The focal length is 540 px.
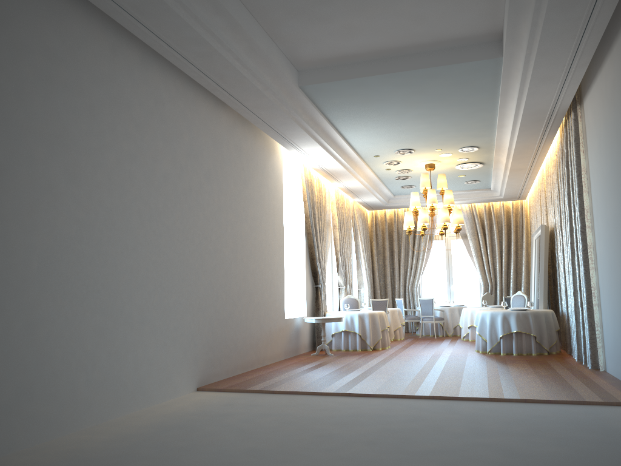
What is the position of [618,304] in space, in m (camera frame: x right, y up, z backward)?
(4.00, -0.93, -6.97)

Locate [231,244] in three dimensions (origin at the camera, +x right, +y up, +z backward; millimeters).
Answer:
(-1231, -185, -8432)

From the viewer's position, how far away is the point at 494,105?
905 cm

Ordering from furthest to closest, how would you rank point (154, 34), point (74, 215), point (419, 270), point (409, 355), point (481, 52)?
point (419, 270), point (409, 355), point (481, 52), point (154, 34), point (74, 215)

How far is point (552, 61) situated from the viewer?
678 cm

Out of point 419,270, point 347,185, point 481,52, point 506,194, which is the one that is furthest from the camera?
point 419,270

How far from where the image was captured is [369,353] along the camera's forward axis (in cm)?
1116

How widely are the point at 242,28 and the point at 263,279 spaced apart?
15.2 feet

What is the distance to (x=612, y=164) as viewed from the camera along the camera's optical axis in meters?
6.87

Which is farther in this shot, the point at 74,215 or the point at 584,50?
the point at 584,50

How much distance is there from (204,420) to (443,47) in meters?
5.68

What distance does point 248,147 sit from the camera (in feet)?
30.5

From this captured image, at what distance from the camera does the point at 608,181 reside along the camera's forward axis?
23.4ft

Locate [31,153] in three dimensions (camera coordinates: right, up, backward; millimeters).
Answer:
(-2440, 697, -4699)

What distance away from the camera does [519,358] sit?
9691mm

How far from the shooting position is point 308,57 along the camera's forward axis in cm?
765

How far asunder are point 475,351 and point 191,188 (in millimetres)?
6989

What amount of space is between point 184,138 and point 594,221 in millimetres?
6155

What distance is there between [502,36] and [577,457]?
536cm

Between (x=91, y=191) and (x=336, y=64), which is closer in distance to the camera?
(x=91, y=191)

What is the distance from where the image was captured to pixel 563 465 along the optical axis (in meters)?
3.77

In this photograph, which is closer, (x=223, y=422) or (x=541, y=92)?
(x=223, y=422)

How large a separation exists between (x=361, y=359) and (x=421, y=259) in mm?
7862
